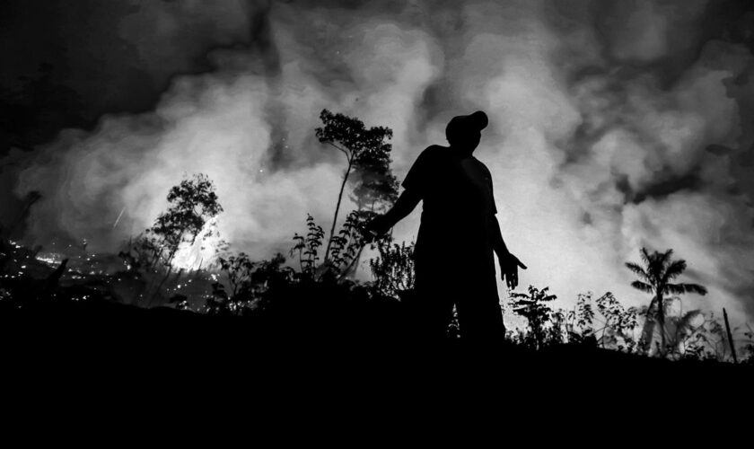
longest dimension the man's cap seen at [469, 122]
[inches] 10.3 inches
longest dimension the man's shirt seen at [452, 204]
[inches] 26.4 inches
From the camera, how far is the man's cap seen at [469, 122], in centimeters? 215.2 centimeters
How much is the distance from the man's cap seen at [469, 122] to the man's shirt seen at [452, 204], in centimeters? 54.5 centimeters
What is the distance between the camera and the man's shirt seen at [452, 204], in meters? 1.976 meters
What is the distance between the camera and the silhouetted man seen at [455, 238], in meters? 1.897 meters
